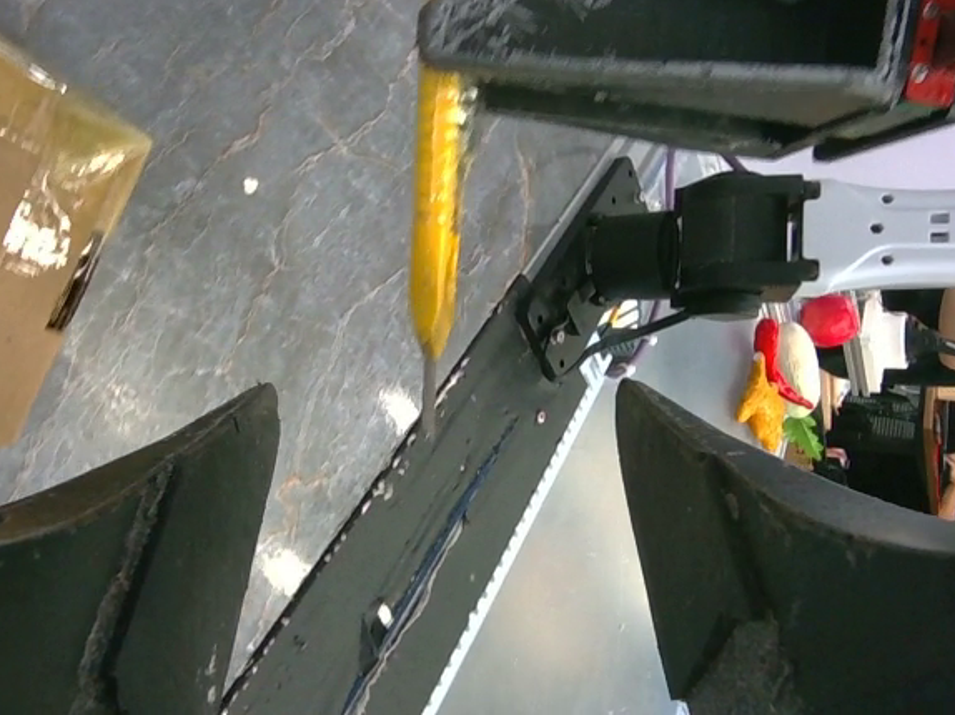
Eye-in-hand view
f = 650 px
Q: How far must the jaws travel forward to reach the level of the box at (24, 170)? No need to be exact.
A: 5 centimetres
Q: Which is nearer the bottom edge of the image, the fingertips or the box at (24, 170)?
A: the fingertips
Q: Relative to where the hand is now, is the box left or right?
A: left
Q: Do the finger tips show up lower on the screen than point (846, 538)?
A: no
